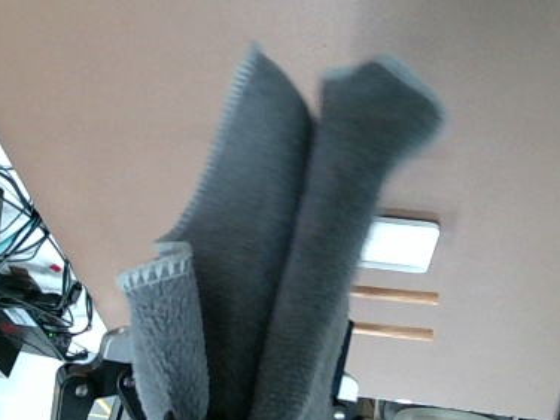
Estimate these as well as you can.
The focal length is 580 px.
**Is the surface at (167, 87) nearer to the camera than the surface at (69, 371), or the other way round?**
The surface at (69, 371).

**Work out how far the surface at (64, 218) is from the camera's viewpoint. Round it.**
0.84 m.

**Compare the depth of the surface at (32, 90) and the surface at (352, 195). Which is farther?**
The surface at (32, 90).

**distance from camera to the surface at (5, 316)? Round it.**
1.10 m.

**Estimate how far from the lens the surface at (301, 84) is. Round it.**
0.58 m.

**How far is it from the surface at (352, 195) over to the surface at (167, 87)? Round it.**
0.47 m.

